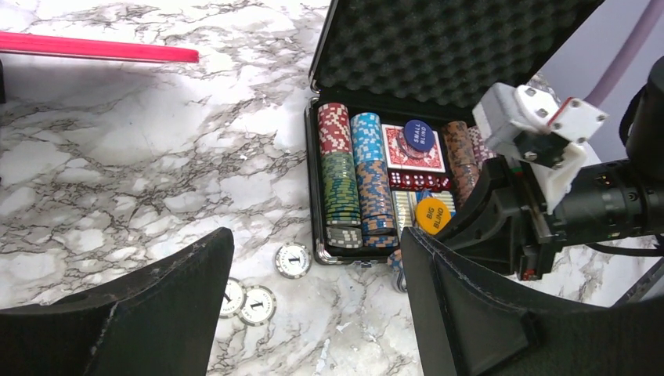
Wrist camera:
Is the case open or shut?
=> Open
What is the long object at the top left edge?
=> It is a long, flat, pinkish-red object.
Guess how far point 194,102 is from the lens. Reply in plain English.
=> 406 millimetres or so.
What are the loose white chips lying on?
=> A marble-patterned surface
